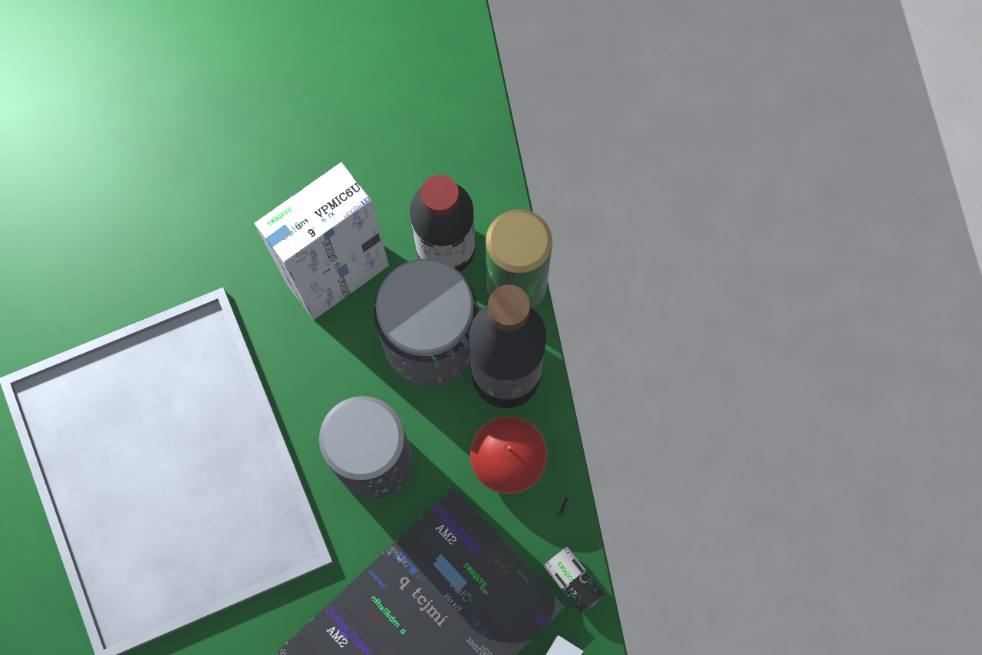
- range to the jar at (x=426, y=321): 108.7 centimeters
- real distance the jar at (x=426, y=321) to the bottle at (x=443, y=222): 8.4 centimeters
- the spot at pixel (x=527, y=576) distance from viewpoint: 113.7 centimeters
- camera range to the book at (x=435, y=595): 113.3 centimeters
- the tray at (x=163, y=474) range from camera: 117.7 centimeters
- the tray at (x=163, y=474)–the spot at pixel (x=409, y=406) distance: 21.7 centimeters
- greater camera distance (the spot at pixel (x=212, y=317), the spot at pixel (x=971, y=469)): The spot at pixel (x=971, y=469)
